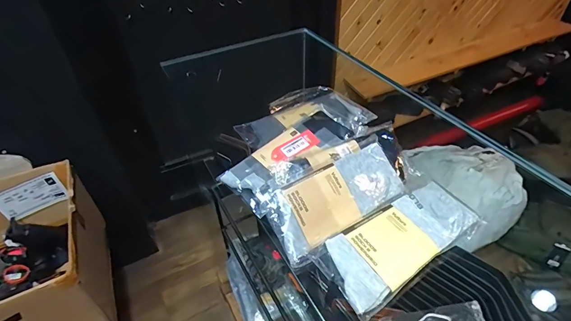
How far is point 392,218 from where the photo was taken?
0.42 meters

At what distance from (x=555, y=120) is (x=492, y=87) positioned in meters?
0.38

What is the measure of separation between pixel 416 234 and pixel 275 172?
0.19 meters

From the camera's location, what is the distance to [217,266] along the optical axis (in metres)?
1.65

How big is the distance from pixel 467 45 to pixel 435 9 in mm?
388

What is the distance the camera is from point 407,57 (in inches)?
72.96

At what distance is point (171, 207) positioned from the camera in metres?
1.76

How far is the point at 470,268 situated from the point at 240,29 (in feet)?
3.84

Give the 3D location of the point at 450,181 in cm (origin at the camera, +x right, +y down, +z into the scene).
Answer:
(76.3, 9.5, 158.3)

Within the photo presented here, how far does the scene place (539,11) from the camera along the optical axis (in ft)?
7.07

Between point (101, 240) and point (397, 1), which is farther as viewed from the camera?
point (397, 1)

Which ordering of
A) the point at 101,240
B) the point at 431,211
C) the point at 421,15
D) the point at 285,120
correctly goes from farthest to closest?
the point at 421,15 > the point at 101,240 > the point at 285,120 > the point at 431,211

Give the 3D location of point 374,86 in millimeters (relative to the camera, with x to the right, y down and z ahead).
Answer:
(471, -392, 1819)

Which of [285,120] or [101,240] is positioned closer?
[285,120]

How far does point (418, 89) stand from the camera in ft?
6.65

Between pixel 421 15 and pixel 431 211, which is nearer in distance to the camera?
pixel 431 211

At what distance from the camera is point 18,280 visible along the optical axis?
3.663ft

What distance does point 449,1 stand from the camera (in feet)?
5.87

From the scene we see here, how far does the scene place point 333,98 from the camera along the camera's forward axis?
0.61m

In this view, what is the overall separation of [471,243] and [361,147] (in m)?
1.38

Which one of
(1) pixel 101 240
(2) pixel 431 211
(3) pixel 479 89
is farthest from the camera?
(3) pixel 479 89

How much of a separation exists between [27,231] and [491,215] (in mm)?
1854

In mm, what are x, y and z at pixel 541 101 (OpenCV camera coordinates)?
(1657, -383, 2212)
